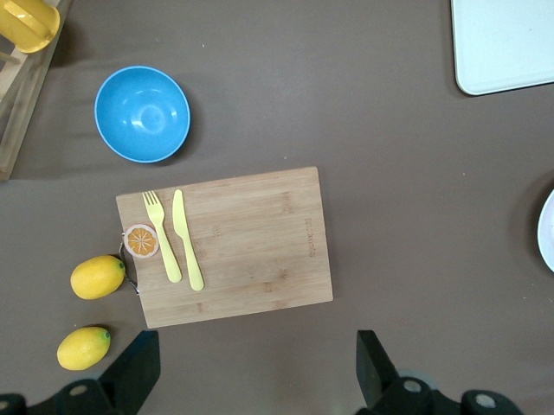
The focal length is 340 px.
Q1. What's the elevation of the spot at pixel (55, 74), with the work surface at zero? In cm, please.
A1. 0.0

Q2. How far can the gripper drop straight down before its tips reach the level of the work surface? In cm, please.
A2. 40.7

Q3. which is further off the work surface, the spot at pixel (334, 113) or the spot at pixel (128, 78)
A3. spot at pixel (128, 78)

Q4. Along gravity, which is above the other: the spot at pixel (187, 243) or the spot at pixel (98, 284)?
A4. spot at pixel (98, 284)

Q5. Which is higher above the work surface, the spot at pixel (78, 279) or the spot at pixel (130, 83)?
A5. spot at pixel (78, 279)

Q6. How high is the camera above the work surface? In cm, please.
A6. 55.8

